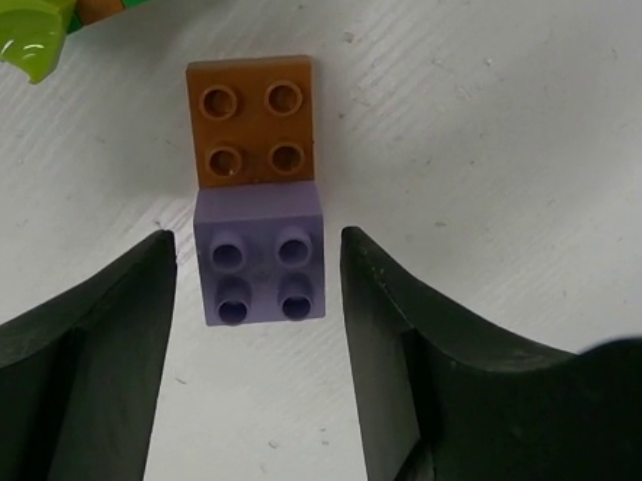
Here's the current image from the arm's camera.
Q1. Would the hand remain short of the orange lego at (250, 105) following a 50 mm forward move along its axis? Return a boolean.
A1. False

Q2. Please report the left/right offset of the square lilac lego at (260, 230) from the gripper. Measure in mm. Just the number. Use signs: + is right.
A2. 1

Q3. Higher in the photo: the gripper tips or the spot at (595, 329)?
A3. The gripper tips

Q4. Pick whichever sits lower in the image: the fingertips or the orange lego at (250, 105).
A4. The fingertips

